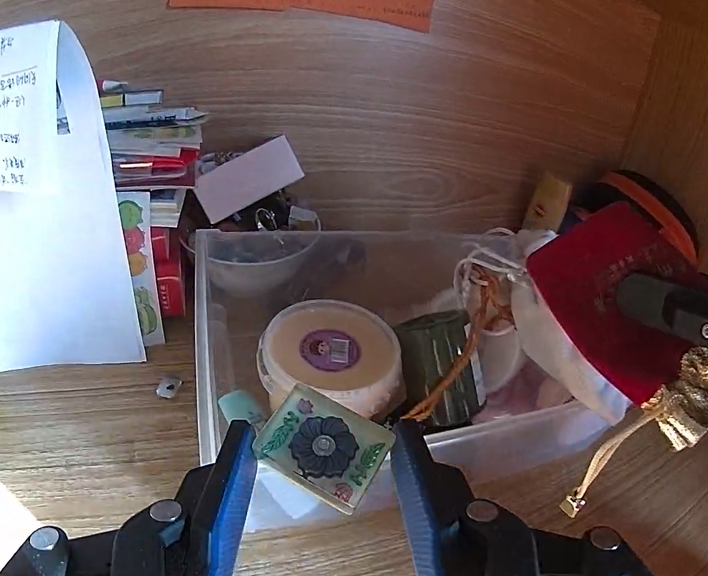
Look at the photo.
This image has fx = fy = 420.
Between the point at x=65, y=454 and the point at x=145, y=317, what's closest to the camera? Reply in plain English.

It looks like the point at x=65, y=454 is nearer.

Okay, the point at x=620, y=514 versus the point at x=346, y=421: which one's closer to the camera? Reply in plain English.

The nearer one is the point at x=346, y=421.

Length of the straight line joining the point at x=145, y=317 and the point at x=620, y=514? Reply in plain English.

34.8 cm or so.

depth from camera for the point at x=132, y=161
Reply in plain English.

19.0 cm from the camera.

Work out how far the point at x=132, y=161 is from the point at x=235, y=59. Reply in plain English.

Estimated: 14.3 cm.

